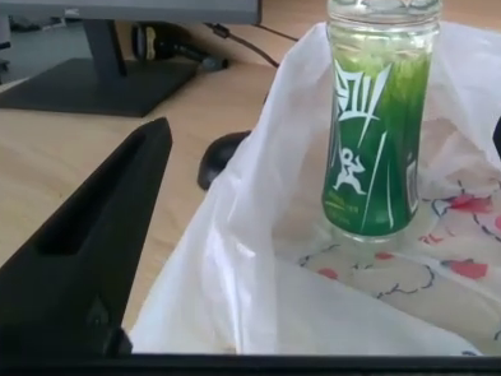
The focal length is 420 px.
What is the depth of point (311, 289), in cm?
26.1
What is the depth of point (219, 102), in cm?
54.3
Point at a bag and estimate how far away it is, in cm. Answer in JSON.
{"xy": [263, 291], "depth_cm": 21.2}
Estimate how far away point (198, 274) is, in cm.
21.9
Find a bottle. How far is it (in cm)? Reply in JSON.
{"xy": [385, 4], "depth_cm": 22.2}
